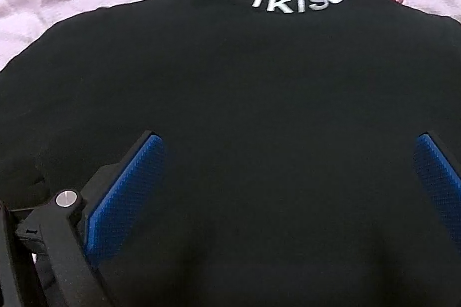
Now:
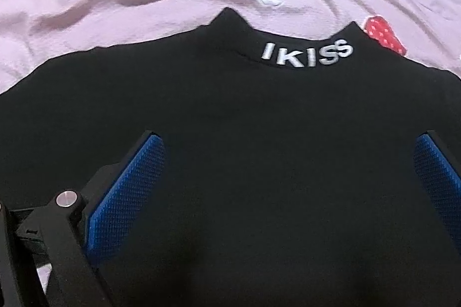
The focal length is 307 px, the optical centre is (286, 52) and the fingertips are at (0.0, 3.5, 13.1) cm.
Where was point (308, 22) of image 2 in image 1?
out of view
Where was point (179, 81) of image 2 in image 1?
[174, 30]
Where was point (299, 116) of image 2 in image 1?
[290, 57]
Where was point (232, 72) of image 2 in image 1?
[225, 21]
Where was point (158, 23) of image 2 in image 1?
out of view
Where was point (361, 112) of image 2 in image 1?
[354, 52]
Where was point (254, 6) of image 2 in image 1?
out of view
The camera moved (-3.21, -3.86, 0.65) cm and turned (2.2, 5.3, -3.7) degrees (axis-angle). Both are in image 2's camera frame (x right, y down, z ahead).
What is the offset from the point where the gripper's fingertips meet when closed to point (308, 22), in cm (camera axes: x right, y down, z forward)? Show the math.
In image 1: out of view, so can't triangulate
Depth ≈ 32.9 cm
Right of the camera = (x − centre x) × depth / focal length = (308 − 286) × 32.9 / 307 = 2.4 cm
Down from the camera = (y − centre y) × depth / focal length = (22 − 52) × 32.9 / 307 = -3.2 cm
From the fingertips = (right, down, depth) − fingertips = (2.4, -3.2, 32.9) − (0.0, 3.5, 13.1) = (2.4, -6.7, 19.8) cm
Would closing now pinch that exact spot? no
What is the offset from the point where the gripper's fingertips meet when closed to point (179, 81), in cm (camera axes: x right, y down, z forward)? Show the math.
In image 1: (174, 30)
Lens distortion: too large to triangulate
Depth ≈ 22.7 cm
Right of the camera ≈ -8.3 cm
Down from the camera ≈ 2.3 cm
From the fingertips = (right, down, depth) − fingertips = (-8.3, 2.3, 22.7) − (0.0, 3.5, 13.1) = (-8.3, -1.2, 9.6) cm
Would closing now pinch that exact spot? no
